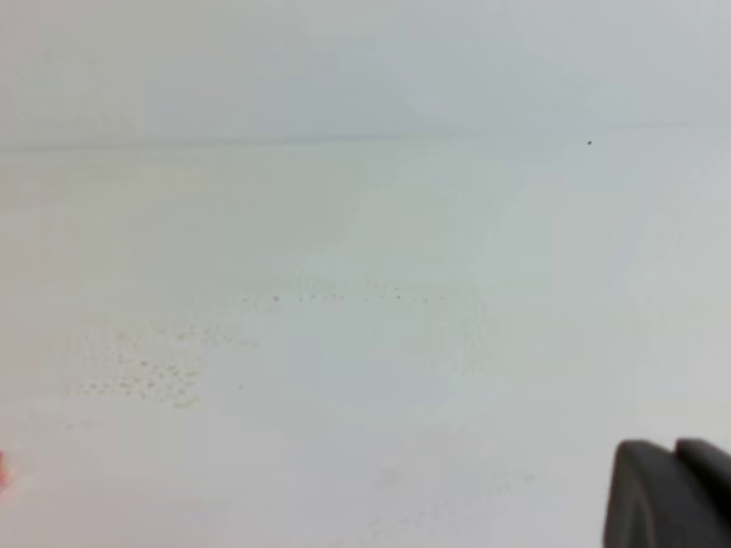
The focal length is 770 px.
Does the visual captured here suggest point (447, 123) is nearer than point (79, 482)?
No

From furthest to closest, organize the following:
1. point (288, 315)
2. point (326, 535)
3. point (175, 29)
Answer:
point (175, 29)
point (288, 315)
point (326, 535)

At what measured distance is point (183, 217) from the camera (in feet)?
1.500

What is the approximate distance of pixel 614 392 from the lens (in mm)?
324

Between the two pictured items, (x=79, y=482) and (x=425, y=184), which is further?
(x=425, y=184)

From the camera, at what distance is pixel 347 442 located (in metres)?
0.307

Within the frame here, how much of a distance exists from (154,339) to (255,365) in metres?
0.055

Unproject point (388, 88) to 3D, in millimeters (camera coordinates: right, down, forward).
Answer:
(16, -128, 539)

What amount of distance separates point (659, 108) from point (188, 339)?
0.365 m

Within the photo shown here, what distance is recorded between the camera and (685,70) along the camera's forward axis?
0.533 metres

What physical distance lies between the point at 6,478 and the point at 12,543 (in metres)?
0.033

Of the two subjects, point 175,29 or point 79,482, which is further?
point 175,29

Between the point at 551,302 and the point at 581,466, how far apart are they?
99mm

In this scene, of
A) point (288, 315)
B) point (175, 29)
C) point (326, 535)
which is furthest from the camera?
point (175, 29)

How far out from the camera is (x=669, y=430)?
12.06 inches

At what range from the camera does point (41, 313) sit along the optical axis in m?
0.381

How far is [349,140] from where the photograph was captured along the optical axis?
531 millimetres

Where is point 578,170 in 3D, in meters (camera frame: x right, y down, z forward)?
(0.129, -0.063, 0.477)

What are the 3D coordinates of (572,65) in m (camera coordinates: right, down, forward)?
(0.140, -0.141, 0.533)

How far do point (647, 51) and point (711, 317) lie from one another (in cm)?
24.0

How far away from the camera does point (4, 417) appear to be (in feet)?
1.052

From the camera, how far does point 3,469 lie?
0.971ft
